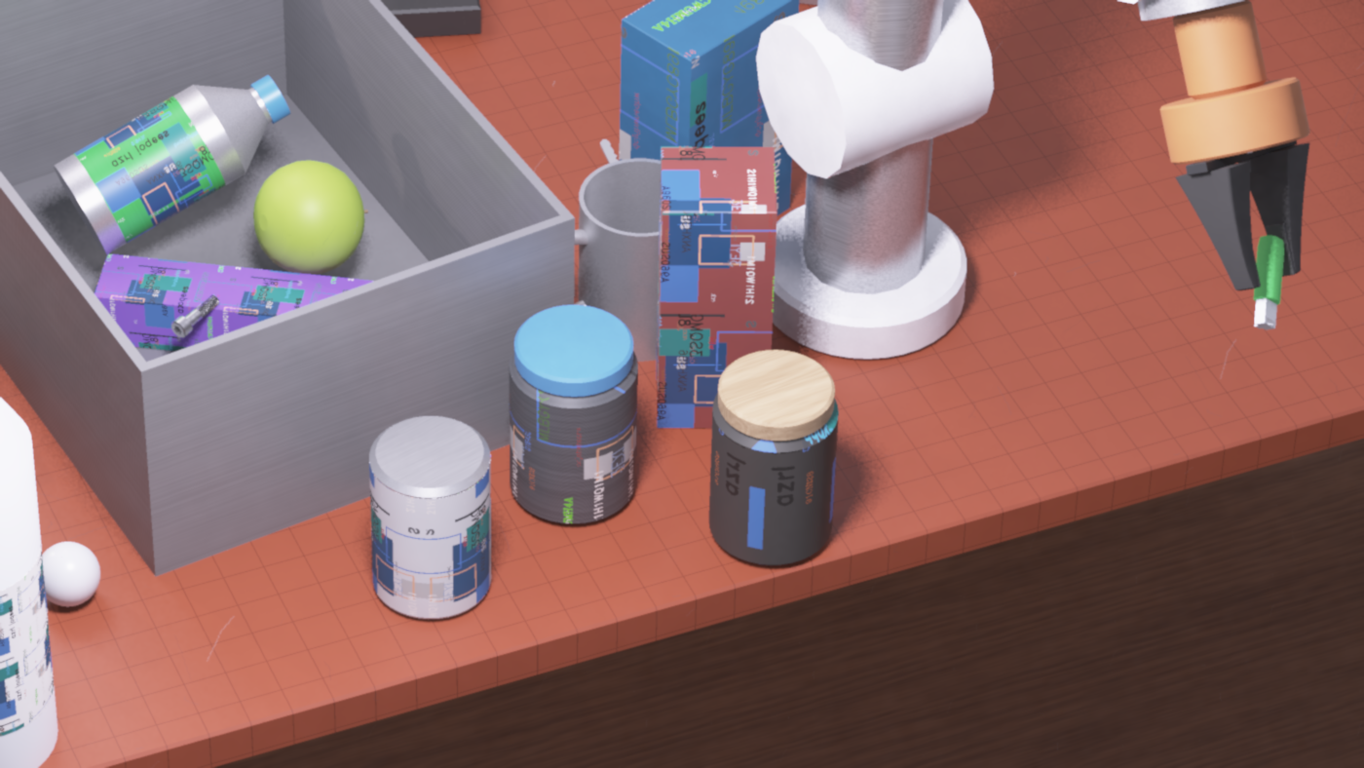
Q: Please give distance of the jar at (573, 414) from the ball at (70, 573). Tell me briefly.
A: Close to 1.1 feet.
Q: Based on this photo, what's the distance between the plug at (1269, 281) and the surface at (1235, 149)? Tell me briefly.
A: 0.3 feet
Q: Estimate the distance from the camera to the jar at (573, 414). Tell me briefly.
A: Close to 9.8 feet.
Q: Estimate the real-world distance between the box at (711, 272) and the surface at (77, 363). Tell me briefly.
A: Looks like 1.3 feet.
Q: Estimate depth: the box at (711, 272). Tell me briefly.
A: Roughly 10.0 feet.
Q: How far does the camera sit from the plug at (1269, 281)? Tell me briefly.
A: About 9.1 feet.
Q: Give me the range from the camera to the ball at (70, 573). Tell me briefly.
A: 9.7 feet, roughly.
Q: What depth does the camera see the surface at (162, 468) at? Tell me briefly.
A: About 9.7 feet.
